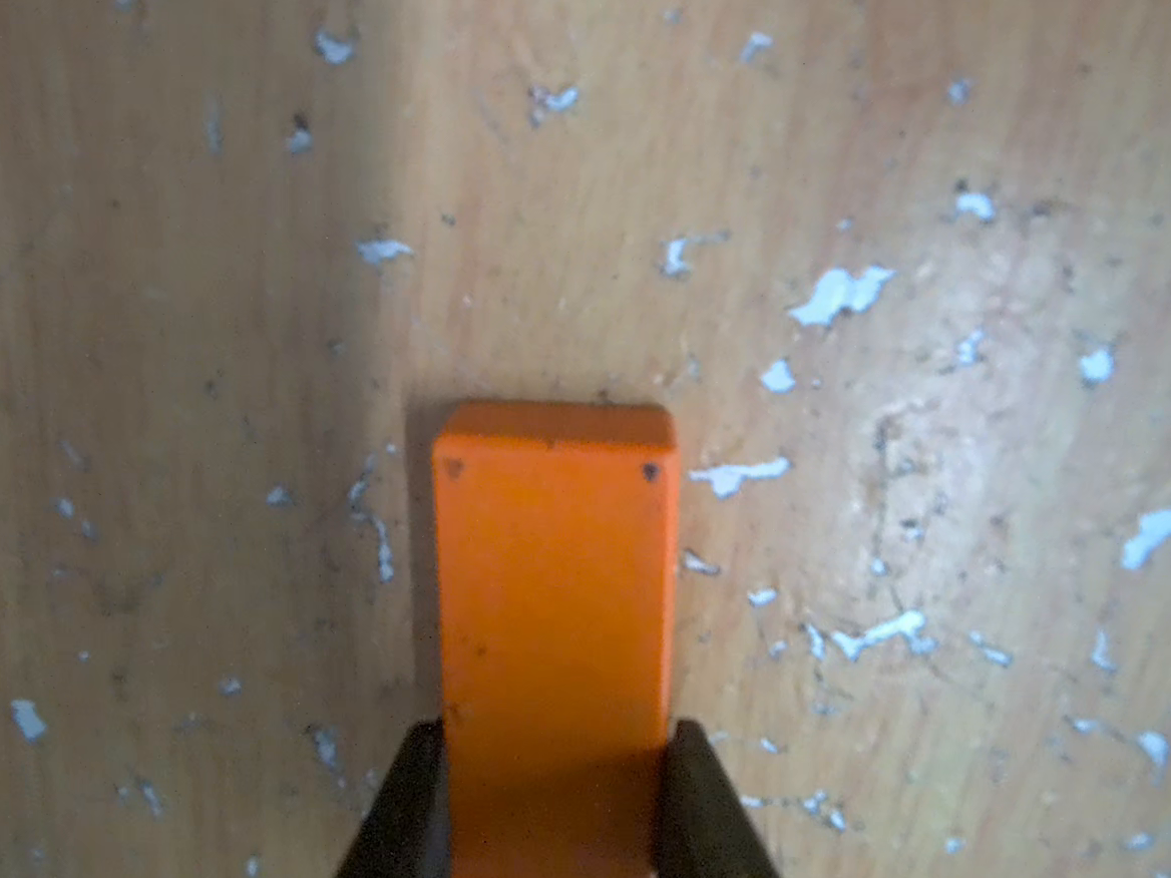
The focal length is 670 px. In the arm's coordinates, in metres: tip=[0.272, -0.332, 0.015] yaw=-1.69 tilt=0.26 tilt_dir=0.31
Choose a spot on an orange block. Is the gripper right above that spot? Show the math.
Orange block: pixel (555, 601)
Going straight down, the gripper lands at: (545, 758)
Gap right in the image ≈ 0.003 m
Gap up in the image ≈ 0.029 m
Image right, in the arm's axes = (cos(yaw), sin(yaw)) = (cos(-1.69), sin(-1.69)) = (-0.119, -0.993)
Image up, in the arm's axes = (-sin(yaw), cos(yaw)) = (0.993, -0.119)
Move = gap right * image right + gap up * image up = 0.003 * (-0.119, -0.993) + 0.029 * (0.993, -0.119) = (0.028, -0.006) m
Target = tip + move = (0.272, -0.332) + (0.028, -0.006) = (0.300, -0.338) m
Length of the move = sqrt(0.028^2 + (-0.006)^2) = 0.029 m
Lined up (within 0.02 m)? 0.029 >= 0.02, so no
